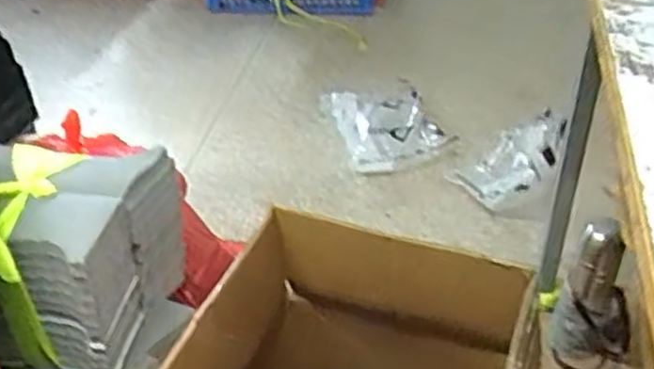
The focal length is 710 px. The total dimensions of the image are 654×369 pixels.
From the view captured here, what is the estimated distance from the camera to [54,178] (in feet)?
2.909

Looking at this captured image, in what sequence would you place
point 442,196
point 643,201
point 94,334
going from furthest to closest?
point 442,196, point 94,334, point 643,201

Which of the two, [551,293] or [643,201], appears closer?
[643,201]

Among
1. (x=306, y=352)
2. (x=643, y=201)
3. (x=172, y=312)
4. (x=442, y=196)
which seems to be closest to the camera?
(x=643, y=201)

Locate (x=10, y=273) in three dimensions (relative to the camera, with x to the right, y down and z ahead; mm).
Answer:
(-316, 89, 711)

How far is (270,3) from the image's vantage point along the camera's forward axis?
2418 mm

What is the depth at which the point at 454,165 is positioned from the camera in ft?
5.810

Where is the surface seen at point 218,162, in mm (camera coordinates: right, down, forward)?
(-280, -57, 1850)

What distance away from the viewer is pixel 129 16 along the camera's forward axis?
2.431m

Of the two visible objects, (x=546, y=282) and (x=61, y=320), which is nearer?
(x=61, y=320)

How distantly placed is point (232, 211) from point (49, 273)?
0.796 m

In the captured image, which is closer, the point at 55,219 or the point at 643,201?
the point at 643,201

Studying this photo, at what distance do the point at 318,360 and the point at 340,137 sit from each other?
2.683 feet

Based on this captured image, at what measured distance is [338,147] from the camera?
5.881 ft

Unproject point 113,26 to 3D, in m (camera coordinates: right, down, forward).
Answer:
(-0.714, -0.526, 2.405)

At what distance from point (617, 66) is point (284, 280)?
0.539 metres

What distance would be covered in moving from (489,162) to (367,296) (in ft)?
2.888

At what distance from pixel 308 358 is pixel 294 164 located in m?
0.739

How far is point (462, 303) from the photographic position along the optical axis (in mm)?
868

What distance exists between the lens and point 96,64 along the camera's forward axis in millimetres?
2265

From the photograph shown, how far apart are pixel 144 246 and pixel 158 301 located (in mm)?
86

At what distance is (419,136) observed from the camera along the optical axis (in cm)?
180.0

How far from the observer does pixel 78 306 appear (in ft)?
2.683
